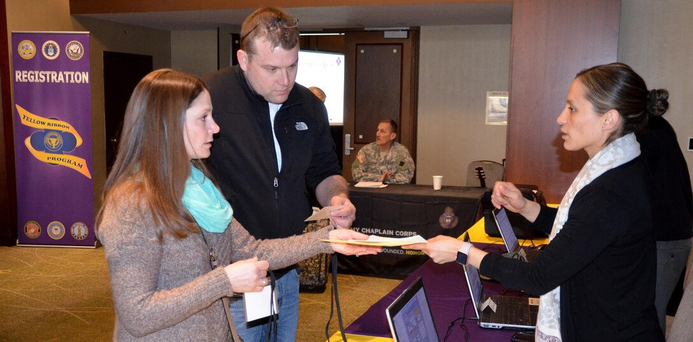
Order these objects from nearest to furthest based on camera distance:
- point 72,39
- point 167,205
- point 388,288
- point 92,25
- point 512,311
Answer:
point 167,205, point 512,311, point 388,288, point 72,39, point 92,25

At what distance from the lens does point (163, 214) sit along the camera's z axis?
4.61 ft

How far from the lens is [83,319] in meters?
4.26

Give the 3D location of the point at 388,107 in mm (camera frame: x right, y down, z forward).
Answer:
(580, -863, 7992)

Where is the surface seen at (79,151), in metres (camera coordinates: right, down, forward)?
(-2.87, -0.21, 6.28)

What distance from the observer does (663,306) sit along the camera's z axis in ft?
9.93

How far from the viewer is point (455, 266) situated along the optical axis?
3.00 m

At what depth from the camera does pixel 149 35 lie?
28.1ft

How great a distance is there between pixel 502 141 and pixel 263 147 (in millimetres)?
6233

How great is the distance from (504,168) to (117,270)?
5277 millimetres

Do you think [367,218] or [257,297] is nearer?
[257,297]

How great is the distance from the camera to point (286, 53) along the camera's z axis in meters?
1.83

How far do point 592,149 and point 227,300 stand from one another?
125 cm

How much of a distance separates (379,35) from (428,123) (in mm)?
1374

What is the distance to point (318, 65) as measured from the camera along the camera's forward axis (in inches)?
319

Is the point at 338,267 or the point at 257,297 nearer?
the point at 257,297

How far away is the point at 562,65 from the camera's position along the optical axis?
4621mm

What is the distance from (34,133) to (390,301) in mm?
5318

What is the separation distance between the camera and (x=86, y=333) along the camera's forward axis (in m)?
4.00

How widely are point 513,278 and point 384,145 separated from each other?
4.19 metres

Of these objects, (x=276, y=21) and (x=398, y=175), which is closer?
(x=276, y=21)

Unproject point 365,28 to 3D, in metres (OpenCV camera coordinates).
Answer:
(0.26, -1.93, 7.92)

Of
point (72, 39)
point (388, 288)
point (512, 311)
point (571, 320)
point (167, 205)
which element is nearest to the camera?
point (167, 205)
